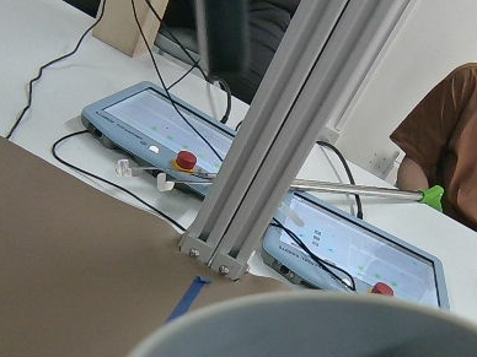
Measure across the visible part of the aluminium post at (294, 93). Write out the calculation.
True span ≈ 5.8 cm
Edges: (265, 78), (330, 112)
Span in pixels = √((330 - 265)² + (112 - 78)²) = 73 px
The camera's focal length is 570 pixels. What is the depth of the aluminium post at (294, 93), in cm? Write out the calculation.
Depth = focal length × true span / span in pixels = 570 × 5.8 / 73 = 45.3 cm
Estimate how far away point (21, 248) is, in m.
0.462
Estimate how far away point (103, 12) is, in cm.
109.6
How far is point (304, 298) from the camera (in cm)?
14.1
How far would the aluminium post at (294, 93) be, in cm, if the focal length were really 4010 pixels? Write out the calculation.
Depth = focal length × true span / span in pixels = 4010 × 5.8 / 73 = 318.6 cm
